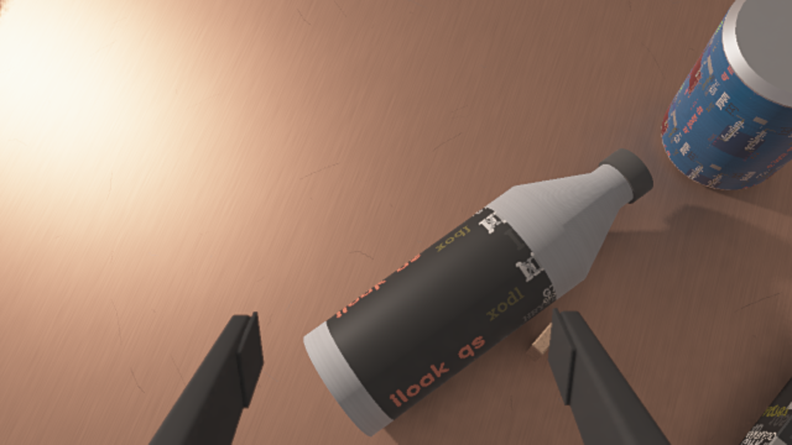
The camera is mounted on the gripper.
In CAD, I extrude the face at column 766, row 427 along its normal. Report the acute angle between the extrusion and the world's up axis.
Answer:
~90 deg
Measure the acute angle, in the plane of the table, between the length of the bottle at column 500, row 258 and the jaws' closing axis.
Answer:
~34 deg
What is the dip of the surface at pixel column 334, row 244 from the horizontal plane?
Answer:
~0 deg
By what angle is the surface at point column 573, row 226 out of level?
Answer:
~32 deg
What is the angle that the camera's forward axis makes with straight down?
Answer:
~19 deg
